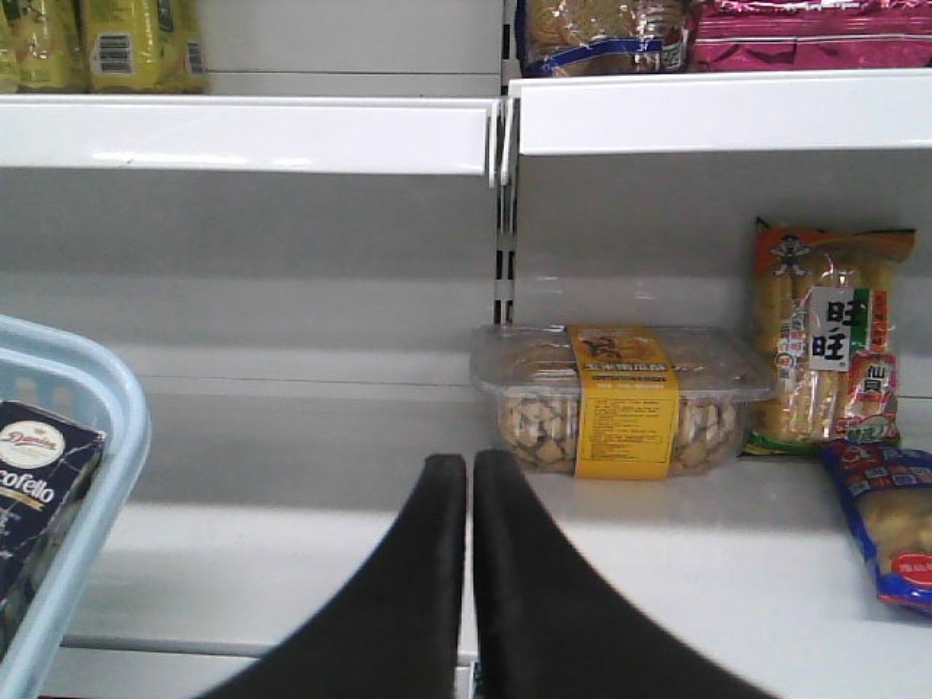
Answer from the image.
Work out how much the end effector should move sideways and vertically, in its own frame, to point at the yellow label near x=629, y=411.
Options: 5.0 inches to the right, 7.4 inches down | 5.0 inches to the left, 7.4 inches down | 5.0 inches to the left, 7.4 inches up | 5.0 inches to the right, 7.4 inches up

5.0 inches to the right, 7.4 inches down

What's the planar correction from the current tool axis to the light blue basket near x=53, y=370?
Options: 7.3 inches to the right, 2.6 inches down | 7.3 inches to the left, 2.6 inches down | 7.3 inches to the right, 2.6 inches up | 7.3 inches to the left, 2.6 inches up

7.3 inches to the left, 2.6 inches down

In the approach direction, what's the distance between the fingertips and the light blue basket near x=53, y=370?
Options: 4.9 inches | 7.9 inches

7.9 inches

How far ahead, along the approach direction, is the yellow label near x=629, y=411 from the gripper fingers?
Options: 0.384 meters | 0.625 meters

0.384 meters

